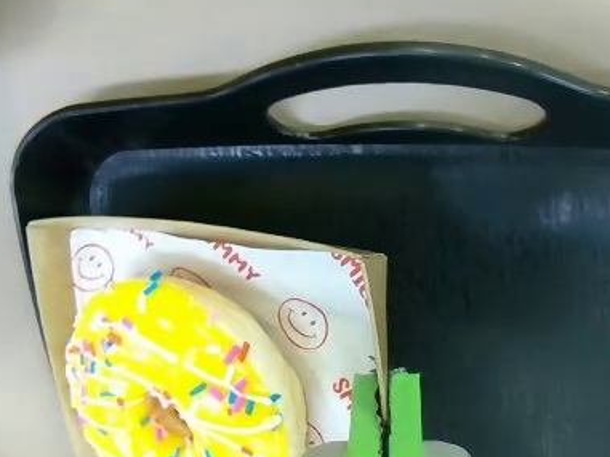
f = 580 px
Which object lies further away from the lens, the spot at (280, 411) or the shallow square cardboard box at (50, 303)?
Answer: The shallow square cardboard box at (50, 303)
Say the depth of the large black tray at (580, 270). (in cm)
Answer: 18.5 centimeters
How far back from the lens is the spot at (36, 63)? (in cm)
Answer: 21.6 centimeters
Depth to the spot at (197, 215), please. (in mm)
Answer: 212 millimeters
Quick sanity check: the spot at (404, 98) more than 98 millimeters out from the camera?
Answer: Yep
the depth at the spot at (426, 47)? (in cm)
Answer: 14.5 centimeters
